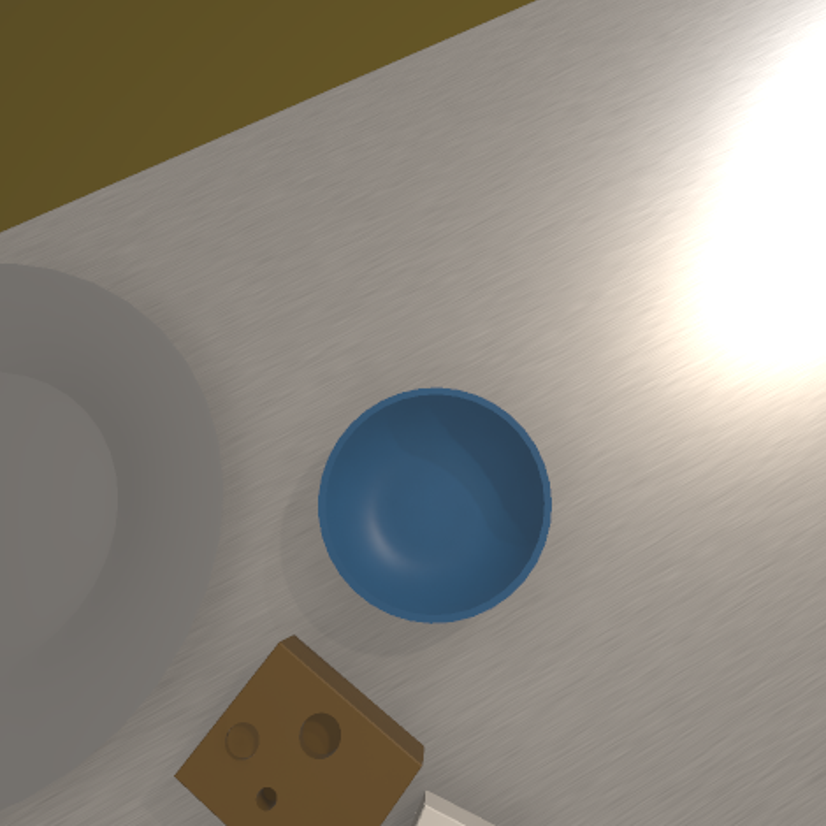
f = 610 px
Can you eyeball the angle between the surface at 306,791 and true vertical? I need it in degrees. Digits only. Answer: 90
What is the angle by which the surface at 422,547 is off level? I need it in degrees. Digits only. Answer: 0
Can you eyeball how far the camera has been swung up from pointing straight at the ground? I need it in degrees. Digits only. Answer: 14
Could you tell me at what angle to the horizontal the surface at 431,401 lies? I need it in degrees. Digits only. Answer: 57
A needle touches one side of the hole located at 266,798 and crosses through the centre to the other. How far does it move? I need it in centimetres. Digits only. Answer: 0.7
